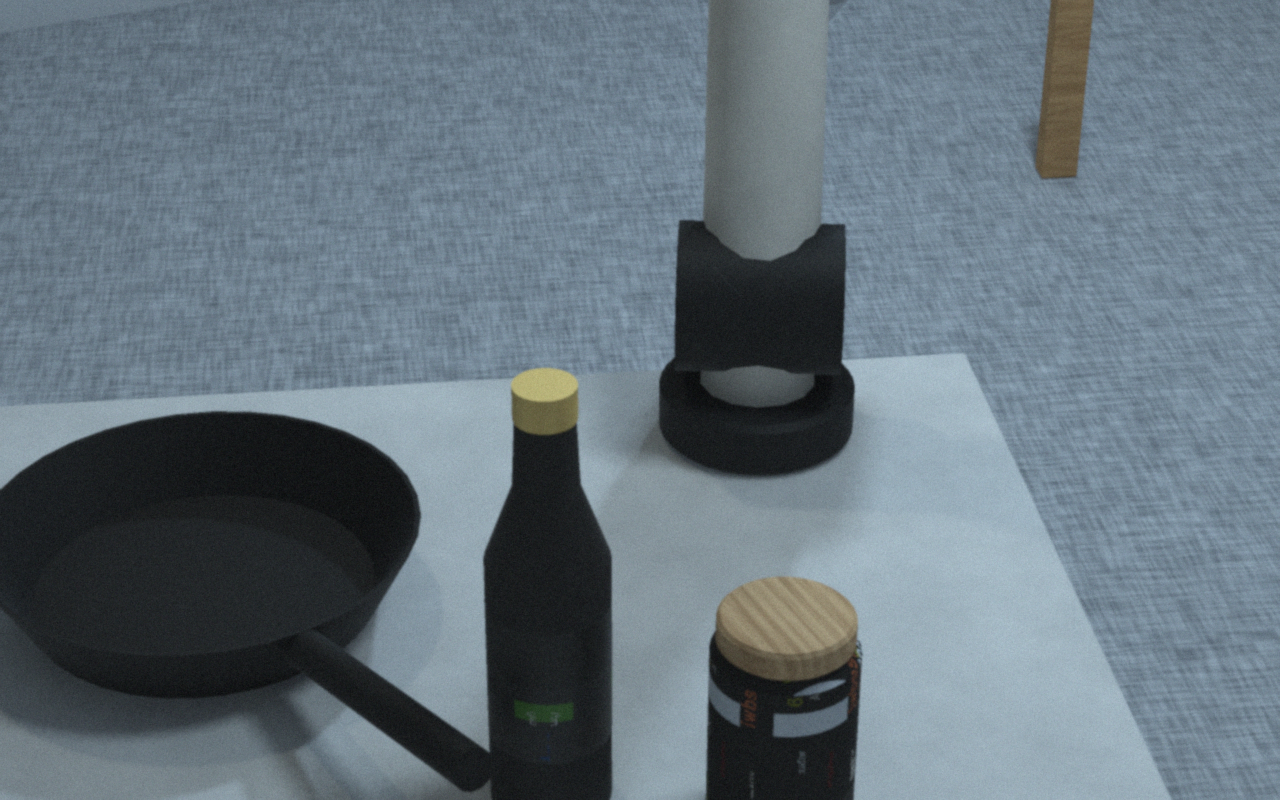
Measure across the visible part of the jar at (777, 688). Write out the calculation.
Real span ~ 7.0 cm
Endpoints: (708, 687), (859, 690)
Span in pixels = sqrt((859 - 708)**2 + (690 - 687)**2) = 151 px
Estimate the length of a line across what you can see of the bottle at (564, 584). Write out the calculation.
Real span ~ 5.9 cm
Endpoints: (484, 584), (611, 584)
Span in pixels = 611 - 484 = 127 px
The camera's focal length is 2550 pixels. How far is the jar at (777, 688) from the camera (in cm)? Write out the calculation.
Depth = focal length * real span / span in pixels = 2550 * 7.0 / 151 = 118.2 cm
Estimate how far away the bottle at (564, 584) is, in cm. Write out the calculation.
Depth = focal length * real span / span in pixels = 2550 * 5.9 / 127 = 118.5 cm
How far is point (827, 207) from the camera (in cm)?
358.8
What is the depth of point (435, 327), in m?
3.282
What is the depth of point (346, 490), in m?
1.456
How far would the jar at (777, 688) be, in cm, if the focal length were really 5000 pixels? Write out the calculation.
Depth = focal length * real span / span in pixels = 5000 * 7.0 / 151 = 231.8 cm
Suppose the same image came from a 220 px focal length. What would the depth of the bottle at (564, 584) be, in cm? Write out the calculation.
Depth = focal length * real span / span in pixels = 220 * 5.9 / 127 = 10.2 cm
